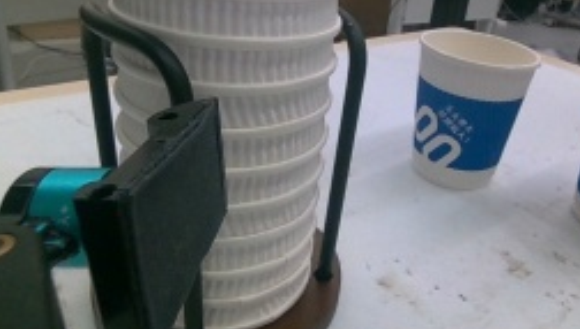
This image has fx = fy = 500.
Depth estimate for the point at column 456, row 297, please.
0.239m

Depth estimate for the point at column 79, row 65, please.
2.153m

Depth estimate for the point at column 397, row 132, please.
0.395m

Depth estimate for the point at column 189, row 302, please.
0.184m

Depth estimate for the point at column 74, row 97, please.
0.409m

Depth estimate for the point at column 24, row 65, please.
2.110m

